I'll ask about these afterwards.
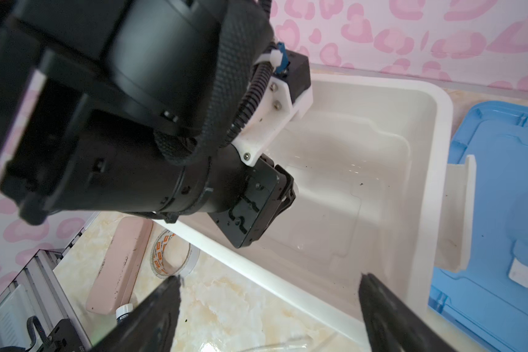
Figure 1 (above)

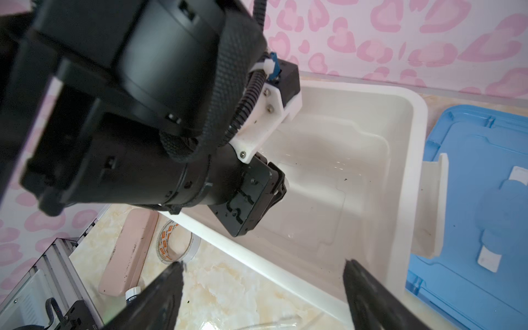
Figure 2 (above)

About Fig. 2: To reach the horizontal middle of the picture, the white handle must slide left.
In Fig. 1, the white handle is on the right.
